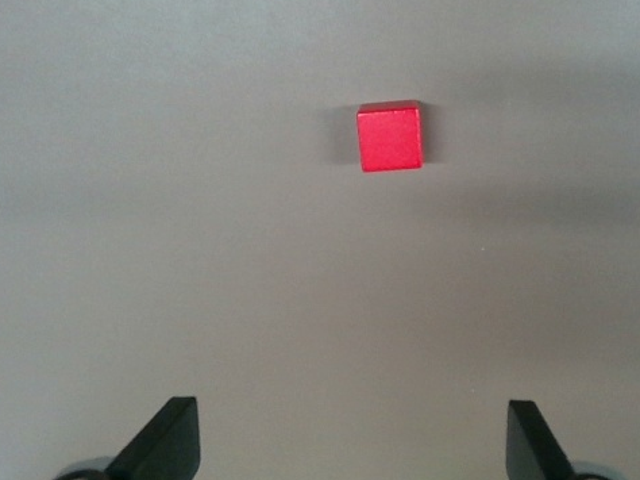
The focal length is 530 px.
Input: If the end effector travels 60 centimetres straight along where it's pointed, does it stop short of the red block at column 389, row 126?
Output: No
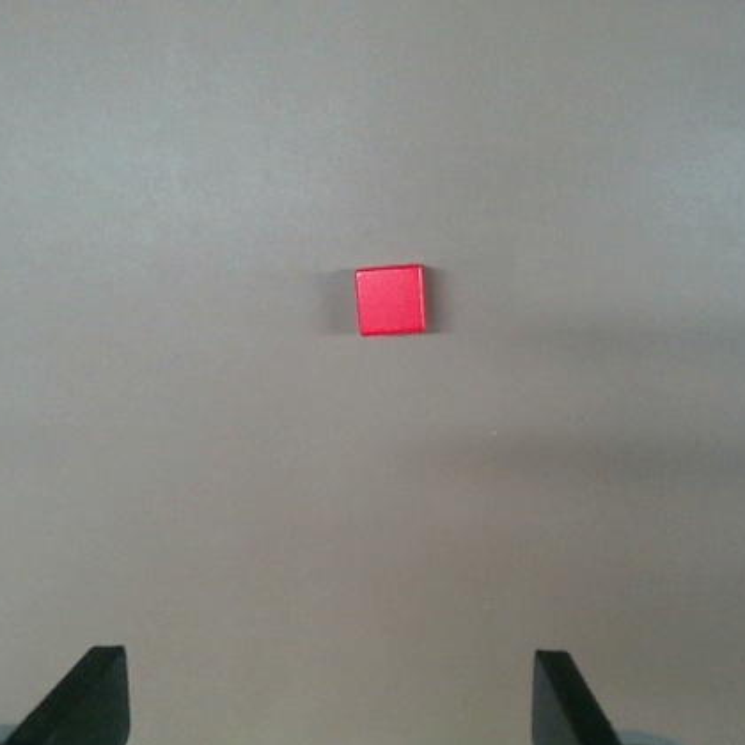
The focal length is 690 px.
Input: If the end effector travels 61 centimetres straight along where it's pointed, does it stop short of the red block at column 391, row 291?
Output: No
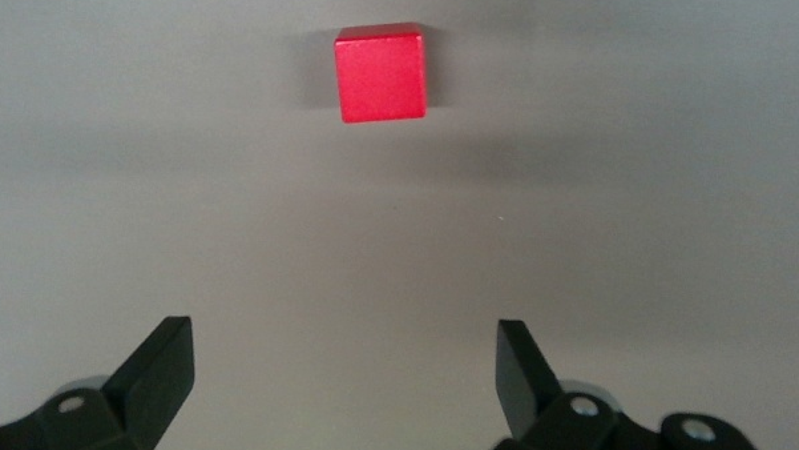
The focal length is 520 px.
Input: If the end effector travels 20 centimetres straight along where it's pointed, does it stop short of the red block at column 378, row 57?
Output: No
